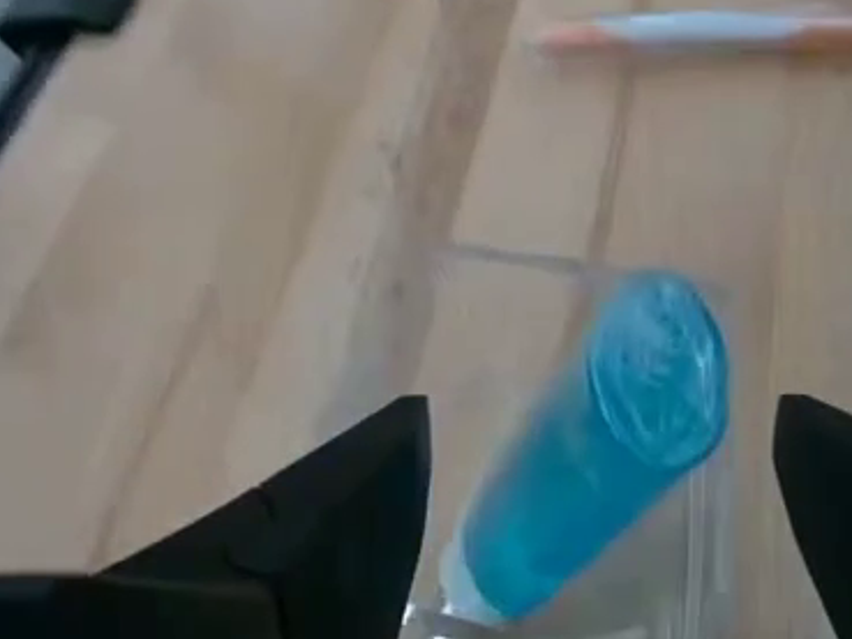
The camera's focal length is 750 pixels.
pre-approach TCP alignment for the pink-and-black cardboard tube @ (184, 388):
Pink-and-black cardboard tube not visible
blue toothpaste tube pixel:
(624, 444)
